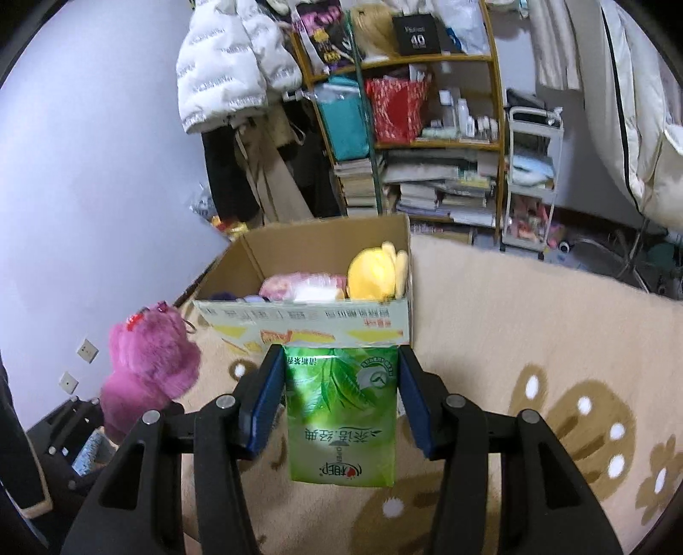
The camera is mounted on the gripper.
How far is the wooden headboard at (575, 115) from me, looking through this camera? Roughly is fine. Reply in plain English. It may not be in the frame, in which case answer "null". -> null
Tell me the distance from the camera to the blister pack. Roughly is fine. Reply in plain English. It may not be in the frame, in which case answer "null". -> null
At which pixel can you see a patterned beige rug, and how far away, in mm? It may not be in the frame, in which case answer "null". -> (534, 308), 289 mm
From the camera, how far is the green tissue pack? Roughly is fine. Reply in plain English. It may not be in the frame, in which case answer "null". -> Along the camera's viewing axis, the green tissue pack is 103 mm out.
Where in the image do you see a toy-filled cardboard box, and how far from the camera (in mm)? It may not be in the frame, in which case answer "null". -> (307, 318), 245 mm
